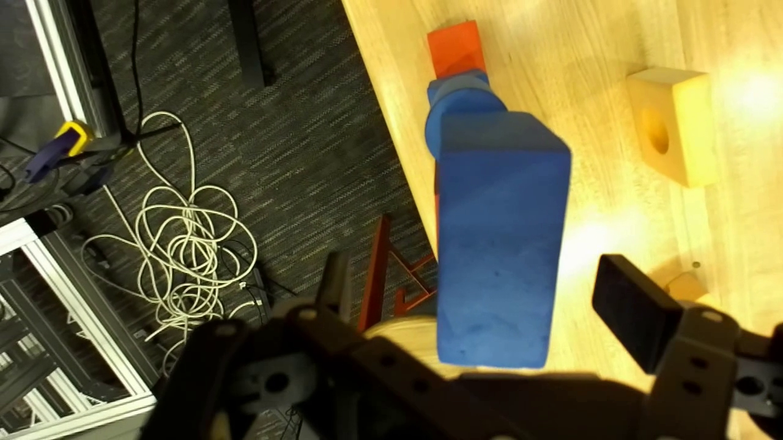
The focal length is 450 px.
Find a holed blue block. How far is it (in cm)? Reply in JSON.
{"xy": [501, 245], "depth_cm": 13.6}
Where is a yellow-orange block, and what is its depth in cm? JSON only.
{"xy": [700, 134], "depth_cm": 30.2}
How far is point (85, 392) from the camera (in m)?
1.609
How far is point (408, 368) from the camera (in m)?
0.088
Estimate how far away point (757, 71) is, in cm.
35.2
